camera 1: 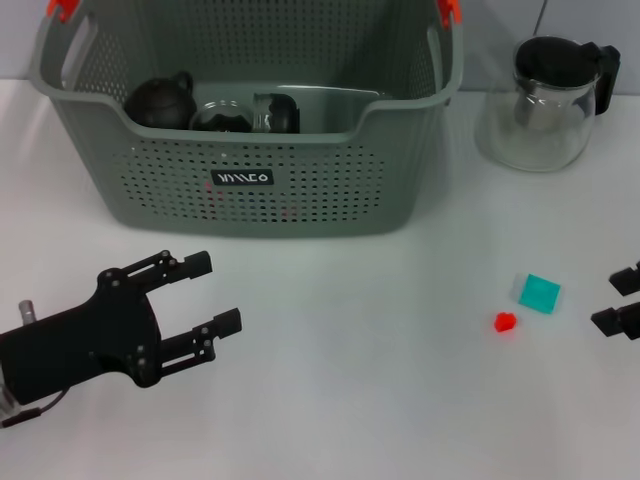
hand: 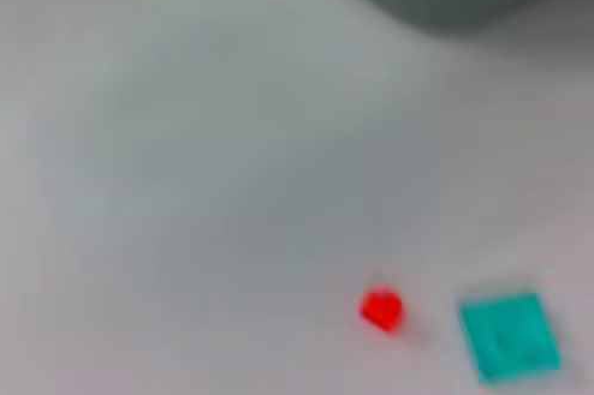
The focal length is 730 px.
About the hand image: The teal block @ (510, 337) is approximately 3.4 cm in width.
